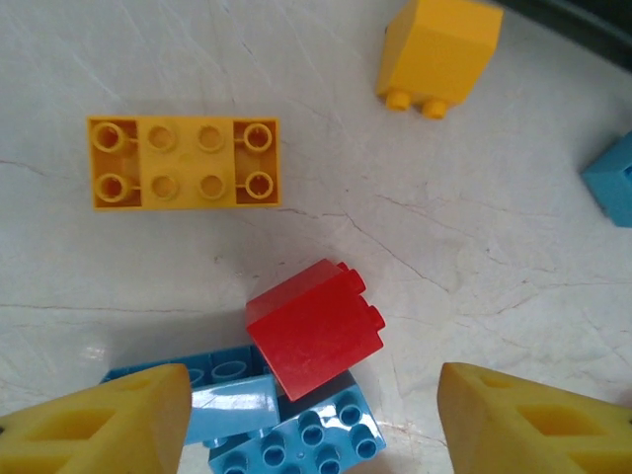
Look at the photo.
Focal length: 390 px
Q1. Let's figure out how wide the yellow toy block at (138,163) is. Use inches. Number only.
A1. 1.2

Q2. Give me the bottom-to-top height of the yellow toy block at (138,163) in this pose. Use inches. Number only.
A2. 0.9

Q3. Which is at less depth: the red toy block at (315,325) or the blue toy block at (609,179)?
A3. red toy block

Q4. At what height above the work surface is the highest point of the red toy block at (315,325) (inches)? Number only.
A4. 1.3

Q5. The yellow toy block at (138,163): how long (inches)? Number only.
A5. 2.4

